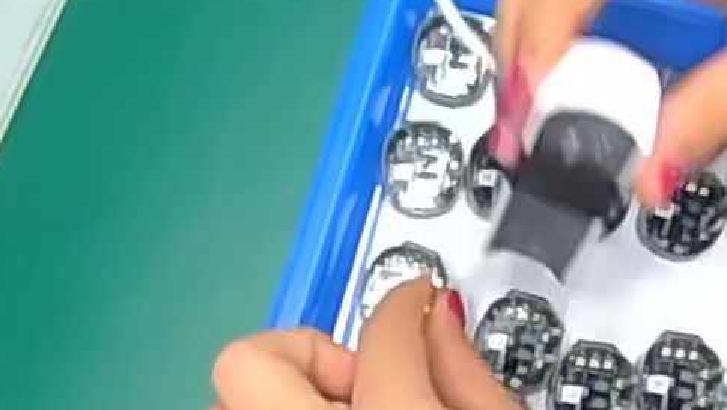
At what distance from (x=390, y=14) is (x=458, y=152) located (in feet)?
0.173

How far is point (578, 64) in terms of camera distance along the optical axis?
0.885 feet

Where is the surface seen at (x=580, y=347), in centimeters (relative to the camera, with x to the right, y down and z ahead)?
(6.5, 4.3, 35.2)

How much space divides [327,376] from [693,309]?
0.121 m

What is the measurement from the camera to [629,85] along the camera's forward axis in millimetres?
269

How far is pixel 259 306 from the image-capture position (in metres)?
0.389

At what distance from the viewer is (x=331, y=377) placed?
12.41 inches

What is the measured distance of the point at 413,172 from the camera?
0.366 m

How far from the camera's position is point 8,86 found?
1.250ft

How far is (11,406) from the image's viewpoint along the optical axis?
0.371 m

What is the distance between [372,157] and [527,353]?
0.080m

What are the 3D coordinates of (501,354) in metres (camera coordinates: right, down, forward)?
(0.041, 0.045, 0.351)

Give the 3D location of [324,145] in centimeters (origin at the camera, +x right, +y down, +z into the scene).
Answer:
(-1.2, -1.9, 38.7)

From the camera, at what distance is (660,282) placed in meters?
0.365

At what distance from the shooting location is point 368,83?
1.264 ft

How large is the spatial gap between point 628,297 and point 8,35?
8.35 inches
